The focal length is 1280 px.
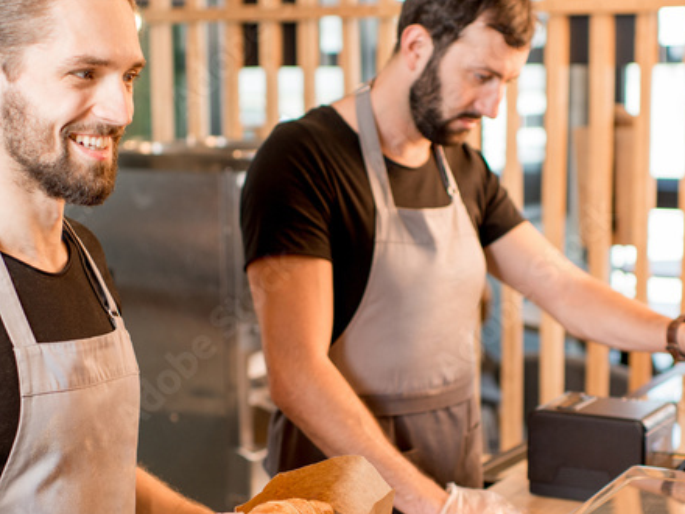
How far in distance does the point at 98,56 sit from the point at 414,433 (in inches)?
52.2

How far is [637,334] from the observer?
8.85 feet

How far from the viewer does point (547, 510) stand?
2333 millimetres

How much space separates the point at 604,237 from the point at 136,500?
298 centimetres

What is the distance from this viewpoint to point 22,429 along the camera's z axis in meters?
1.52

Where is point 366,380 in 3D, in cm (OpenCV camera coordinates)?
(5, 26, 262)

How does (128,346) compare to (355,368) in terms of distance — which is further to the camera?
(355,368)

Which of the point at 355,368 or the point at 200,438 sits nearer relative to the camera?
the point at 355,368

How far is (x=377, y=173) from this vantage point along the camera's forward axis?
261cm

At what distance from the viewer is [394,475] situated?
221 centimetres

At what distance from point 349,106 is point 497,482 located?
833 mm

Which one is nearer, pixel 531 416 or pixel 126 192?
pixel 531 416

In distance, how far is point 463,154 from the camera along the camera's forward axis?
2.87 metres

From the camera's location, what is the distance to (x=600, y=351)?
4361mm

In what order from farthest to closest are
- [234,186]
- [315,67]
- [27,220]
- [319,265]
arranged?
[315,67] → [234,186] → [319,265] → [27,220]

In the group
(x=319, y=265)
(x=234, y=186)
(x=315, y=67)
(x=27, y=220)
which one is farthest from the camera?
(x=315, y=67)

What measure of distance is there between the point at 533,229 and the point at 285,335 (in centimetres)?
87

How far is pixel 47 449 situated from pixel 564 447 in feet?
3.82

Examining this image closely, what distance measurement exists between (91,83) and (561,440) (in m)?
1.23

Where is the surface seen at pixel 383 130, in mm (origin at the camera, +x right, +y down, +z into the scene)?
(85, -260, 2651)

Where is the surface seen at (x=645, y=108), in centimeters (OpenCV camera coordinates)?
(100, -49, 423)

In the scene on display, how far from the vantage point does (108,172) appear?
5.28 feet

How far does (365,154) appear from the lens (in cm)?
262
